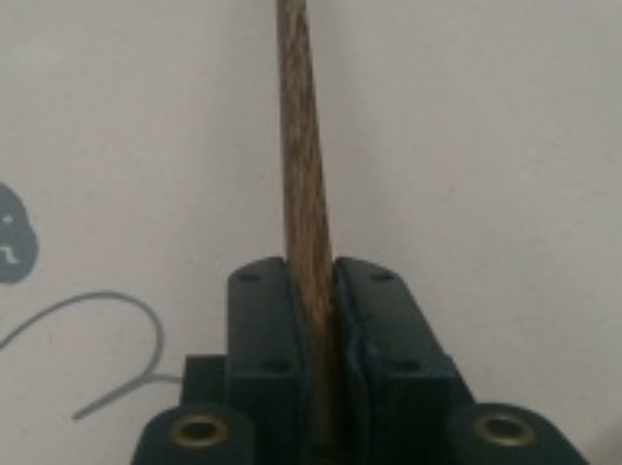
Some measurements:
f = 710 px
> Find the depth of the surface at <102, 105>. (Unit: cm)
About 17.4 cm.
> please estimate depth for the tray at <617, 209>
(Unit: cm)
About 15.7 cm.
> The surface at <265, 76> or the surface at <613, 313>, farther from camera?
The surface at <265, 76>.
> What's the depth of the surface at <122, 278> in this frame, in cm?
About 14.6 cm.
